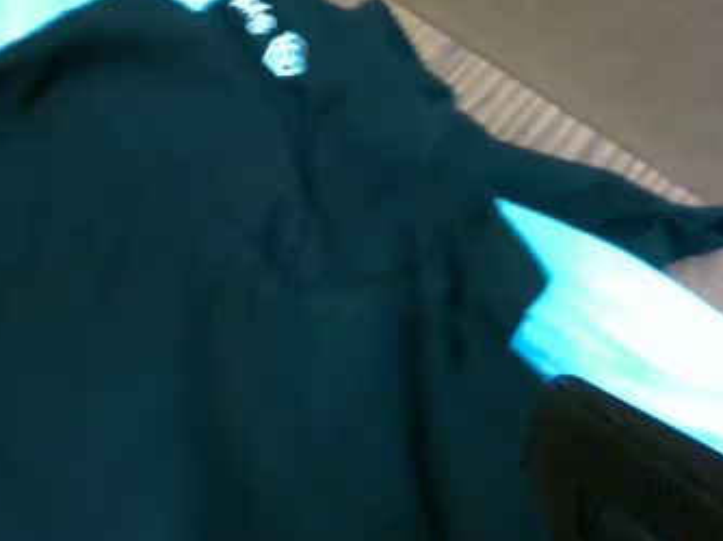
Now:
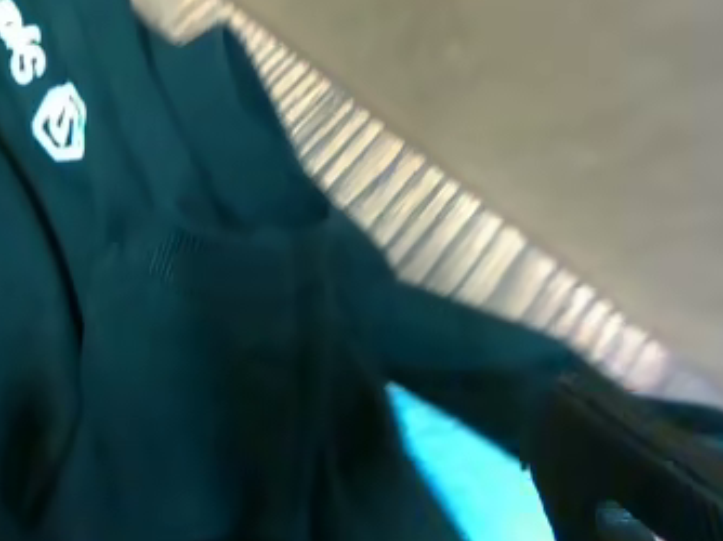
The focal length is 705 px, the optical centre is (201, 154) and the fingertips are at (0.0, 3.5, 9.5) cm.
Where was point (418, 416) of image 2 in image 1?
[514, 208]
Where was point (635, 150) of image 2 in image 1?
[647, 46]
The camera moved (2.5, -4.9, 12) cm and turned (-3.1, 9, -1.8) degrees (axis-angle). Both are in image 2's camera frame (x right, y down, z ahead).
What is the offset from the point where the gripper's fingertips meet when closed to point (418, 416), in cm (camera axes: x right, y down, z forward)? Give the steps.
In image 1: (514, 208)
Lens distortion: small
Without the rotation = (514, 208) rotated by (3.1, -9, 1.8) degrees = (387, 175)
Shift in y = 175 − 416 = -241 px
Pixels from centre = 175 − 154 = 21 px
Depth = (focal length × move down − pixels from centre × move ahead) / shift = (705 × (-4.9) − 21 × 12) / (-241) = (-3454.5 − 252) / (-241) = -3706.5 / (-241) = 15.4 cm
Right of the camera = (x − centre x) × depth / focal length = (418 − 201) × 15.4 / 705 = 4.7 cm
Down from the camera = (y − centre y) × depth / focal length = (416 − 154) × 15.4 / 705 = 5.7 cm
Offset = (right, down, depth) − fingertips = (4.7, 5.7, 15.4) − (0.0, 3.5, 9.5) = (4.7, 2.2, 5.9) cm
Between the fingers? no
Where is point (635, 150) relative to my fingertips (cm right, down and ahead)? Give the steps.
In image 1: (647, 46)
Lens distortion: small
Without the rotation = (647, 46) rotated by (3.1, -9, 1.8) degrees = (511, 28)
Shift in x = 511 − 635 = -124 px
Pixels from centre = 511 − 201 = 310 px
Depth = (focal length × move right − pixels from centre × move ahead) / shift = (705 × 2.5 − 310 × 12) / (-124) = (1762.5 − 3720) / (-124) = -1957.5 / (-124) = 15.8 cm
Right of the camera = (x − centre x) × depth / focal length = (635 − 201) × 15.8 / 705 = 9.7 cm
Down from the camera = (y − centre y) × depth / focal length = (150 − 154) × 15.8 / 705 = -0.1 cm
Offset = (right, down, depth) − fingertips = (9.7, -0.1, 15.8) − (0.0, 3.5, 9.5) = (9.7, -3.6, 6.3) cm
Between the fingers? no
